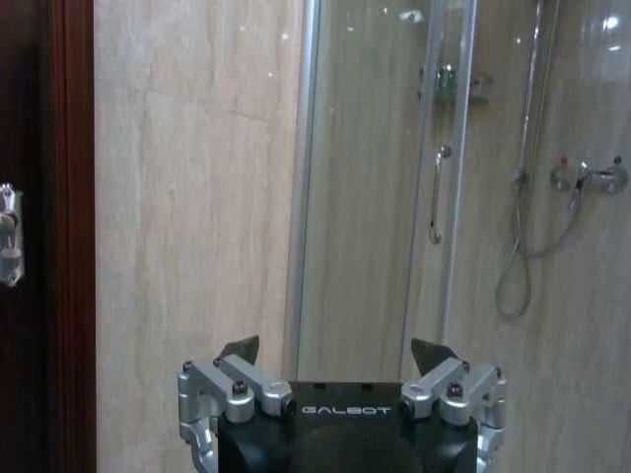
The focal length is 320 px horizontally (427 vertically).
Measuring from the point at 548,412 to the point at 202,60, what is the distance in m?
1.39

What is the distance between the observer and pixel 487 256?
130.0cm

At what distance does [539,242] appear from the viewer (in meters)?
1.19

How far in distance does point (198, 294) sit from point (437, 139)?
1.990 feet

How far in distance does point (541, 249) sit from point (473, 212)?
0.26m

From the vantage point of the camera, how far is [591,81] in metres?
1.11

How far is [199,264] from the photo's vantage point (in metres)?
0.77

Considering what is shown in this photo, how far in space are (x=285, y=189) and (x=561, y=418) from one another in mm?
1124

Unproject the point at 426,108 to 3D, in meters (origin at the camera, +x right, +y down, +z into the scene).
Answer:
(0.225, -0.205, 0.689)

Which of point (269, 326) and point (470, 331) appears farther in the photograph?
point (470, 331)

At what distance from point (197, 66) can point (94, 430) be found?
2.006ft

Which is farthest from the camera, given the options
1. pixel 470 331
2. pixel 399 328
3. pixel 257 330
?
pixel 470 331

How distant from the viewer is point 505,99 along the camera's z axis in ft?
4.19

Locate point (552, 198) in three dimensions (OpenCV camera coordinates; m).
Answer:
(0.842, -0.103, 1.167)

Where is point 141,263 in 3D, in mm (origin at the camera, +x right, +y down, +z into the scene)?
(-383, 43, 681)

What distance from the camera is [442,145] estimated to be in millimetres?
681

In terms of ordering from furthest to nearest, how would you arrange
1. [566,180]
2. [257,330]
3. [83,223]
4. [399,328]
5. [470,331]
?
1. [470,331]
2. [566,180]
3. [257,330]
4. [399,328]
5. [83,223]

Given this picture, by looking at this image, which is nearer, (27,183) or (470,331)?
(27,183)

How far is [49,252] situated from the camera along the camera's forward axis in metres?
0.59

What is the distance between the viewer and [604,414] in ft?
3.43

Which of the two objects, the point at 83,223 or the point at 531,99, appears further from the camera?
the point at 531,99

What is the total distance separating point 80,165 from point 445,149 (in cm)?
71.1

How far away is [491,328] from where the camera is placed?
4.193 ft
